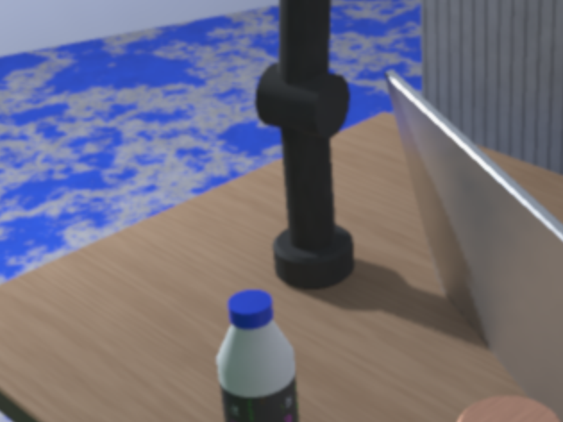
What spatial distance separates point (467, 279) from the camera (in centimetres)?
93.6

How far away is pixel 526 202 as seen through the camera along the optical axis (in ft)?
2.359

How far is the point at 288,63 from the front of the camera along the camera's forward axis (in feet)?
3.209

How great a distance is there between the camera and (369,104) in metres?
2.959

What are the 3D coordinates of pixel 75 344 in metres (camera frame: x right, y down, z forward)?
(-0.176, 0.115, 1.018)

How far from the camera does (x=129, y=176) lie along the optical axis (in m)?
2.689

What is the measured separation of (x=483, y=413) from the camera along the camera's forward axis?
2.314ft

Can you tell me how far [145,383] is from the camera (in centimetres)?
95.9

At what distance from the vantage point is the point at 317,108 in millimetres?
971

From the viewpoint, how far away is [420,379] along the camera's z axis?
92.9 cm
